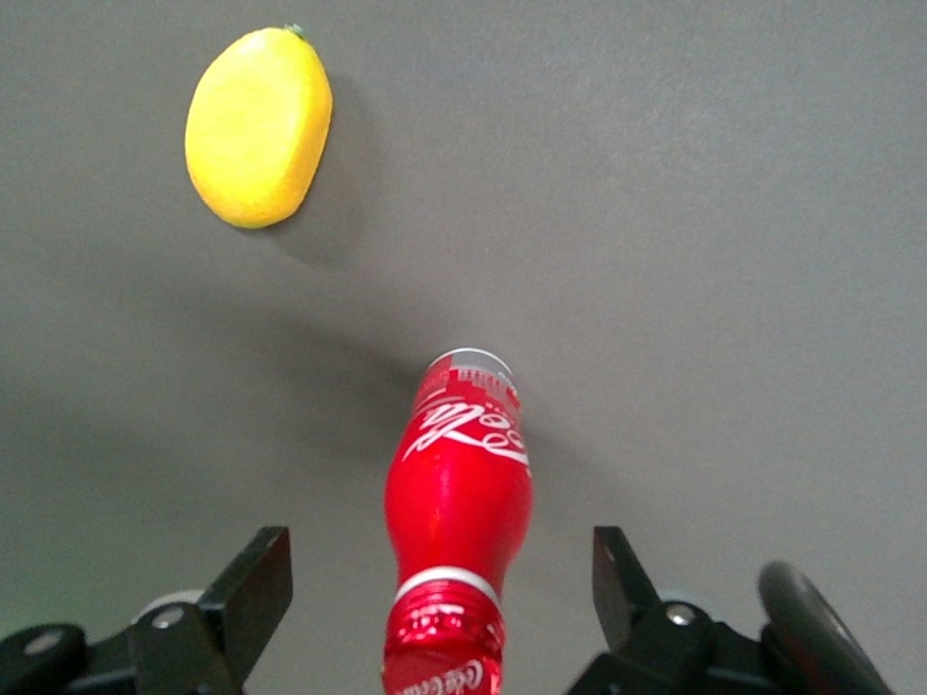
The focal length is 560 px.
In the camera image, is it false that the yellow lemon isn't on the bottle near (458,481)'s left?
yes
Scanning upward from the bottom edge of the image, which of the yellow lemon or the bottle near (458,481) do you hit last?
the yellow lemon
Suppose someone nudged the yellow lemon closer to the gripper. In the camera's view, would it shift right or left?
right
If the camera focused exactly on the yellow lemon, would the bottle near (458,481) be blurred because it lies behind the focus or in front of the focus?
in front of the focus
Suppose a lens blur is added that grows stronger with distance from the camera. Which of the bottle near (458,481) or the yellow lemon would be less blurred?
the bottle
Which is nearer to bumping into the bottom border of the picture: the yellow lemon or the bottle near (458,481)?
the bottle
